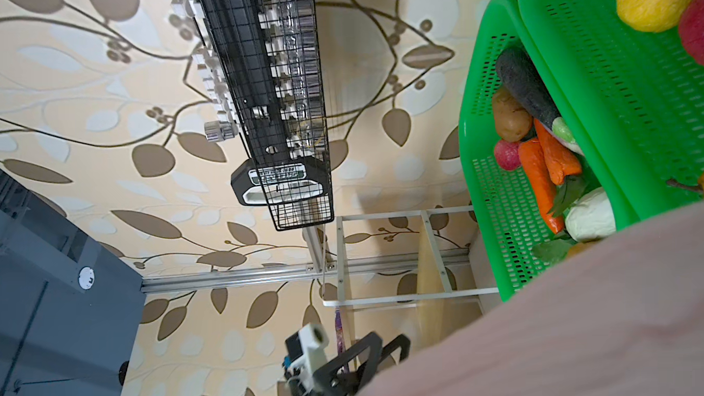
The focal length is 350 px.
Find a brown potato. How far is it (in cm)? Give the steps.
Location: (514, 122)
Opposite edges: (491, 100), (524, 136)
Size in pixels = √((524 - 491)² + (136 - 100)²) = 49 px
True size ≈ 6.9 cm
Depth = focal length · true size / size in pixels = 350 · 6.9 / 49 = 49.3 cm
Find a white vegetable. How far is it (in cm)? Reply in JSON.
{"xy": [590, 222], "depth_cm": 35.8}
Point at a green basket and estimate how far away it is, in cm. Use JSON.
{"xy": [666, 113], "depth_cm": 25.7}
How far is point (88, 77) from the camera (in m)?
0.50
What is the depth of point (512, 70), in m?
0.45
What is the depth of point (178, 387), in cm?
88.6
